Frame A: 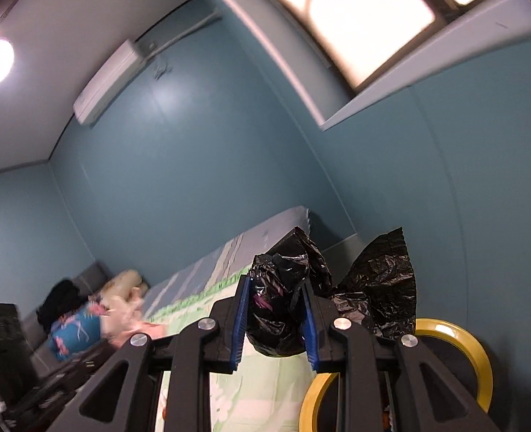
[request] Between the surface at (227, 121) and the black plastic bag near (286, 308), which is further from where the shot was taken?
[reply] The surface at (227, 121) is further away.
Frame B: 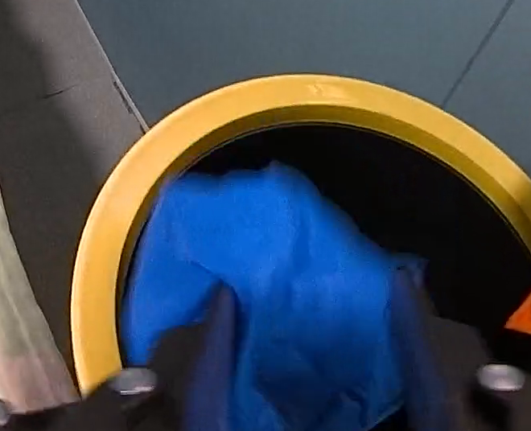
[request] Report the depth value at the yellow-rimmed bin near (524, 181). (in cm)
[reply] It's about 27 centimetres away.
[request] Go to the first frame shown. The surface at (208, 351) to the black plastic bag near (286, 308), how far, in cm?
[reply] Estimated: 5 centimetres.
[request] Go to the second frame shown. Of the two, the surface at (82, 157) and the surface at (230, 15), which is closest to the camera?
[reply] The surface at (230, 15) is closest.
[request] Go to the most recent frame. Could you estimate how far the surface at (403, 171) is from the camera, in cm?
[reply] Estimated at 30 centimetres.
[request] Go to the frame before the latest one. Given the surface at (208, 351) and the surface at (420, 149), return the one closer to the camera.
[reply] Looks like the surface at (208, 351).
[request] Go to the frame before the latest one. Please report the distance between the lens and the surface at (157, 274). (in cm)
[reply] It's roughly 211 centimetres from the lens.
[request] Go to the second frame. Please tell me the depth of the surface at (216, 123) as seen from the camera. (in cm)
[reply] Approximately 24 centimetres.
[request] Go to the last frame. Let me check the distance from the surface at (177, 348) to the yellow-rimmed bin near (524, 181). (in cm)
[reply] About 25 centimetres, straight-line.
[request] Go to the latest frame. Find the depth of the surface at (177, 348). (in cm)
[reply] 10 centimetres from the camera.
